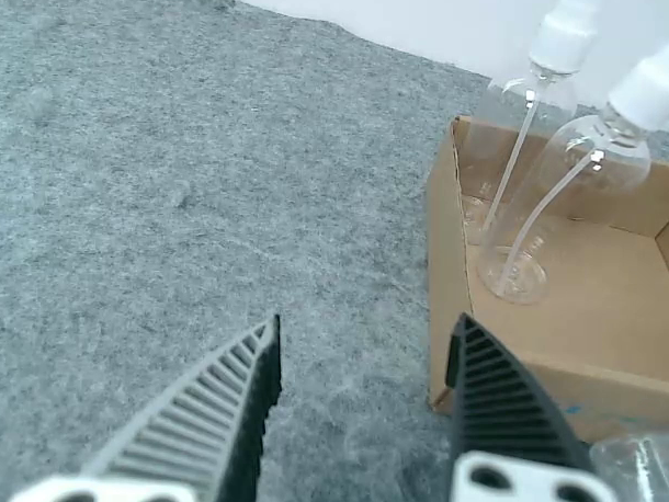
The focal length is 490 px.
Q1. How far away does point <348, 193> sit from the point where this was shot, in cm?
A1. Depth: 35.2 cm.

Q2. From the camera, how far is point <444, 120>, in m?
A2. Maybe 0.431 m.

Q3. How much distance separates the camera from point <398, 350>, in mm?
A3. 277 mm from the camera.

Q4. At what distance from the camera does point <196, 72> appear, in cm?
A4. Looks like 42.2 cm.

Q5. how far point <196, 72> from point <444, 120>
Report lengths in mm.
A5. Looks like 216 mm.

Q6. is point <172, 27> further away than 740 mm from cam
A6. no

